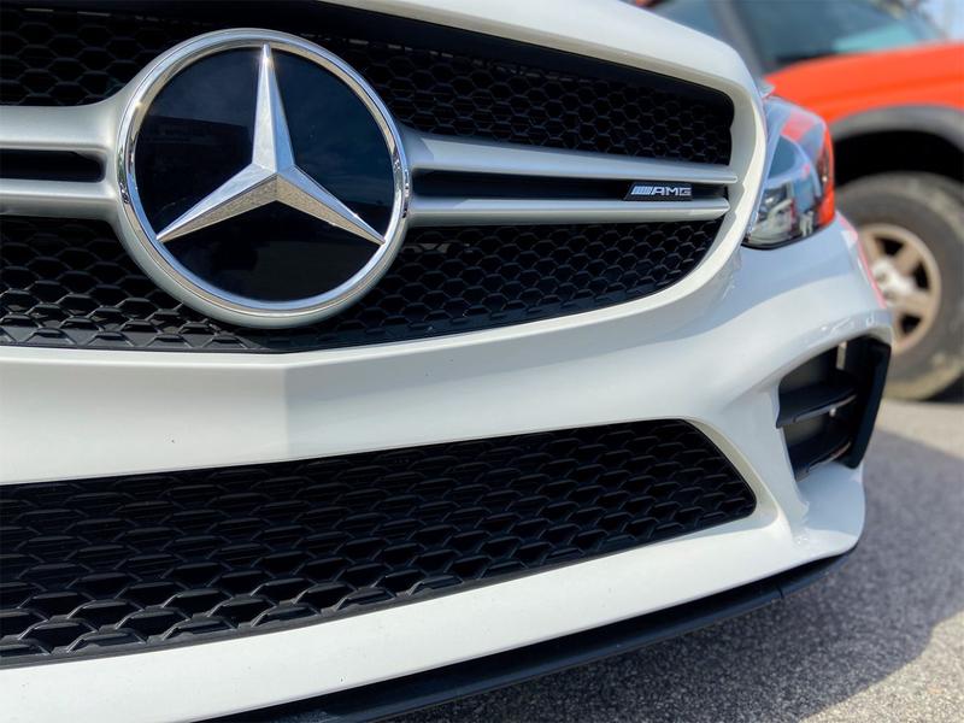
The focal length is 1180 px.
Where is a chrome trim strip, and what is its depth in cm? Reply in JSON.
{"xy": [548, 162], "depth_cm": 128.4}
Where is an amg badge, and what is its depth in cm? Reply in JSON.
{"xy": [659, 192], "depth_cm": 134.6}
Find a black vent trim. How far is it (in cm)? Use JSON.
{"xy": [833, 405], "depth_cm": 148.3}
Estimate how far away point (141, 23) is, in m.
1.13
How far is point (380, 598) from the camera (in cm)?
127.1
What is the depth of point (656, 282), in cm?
135.7
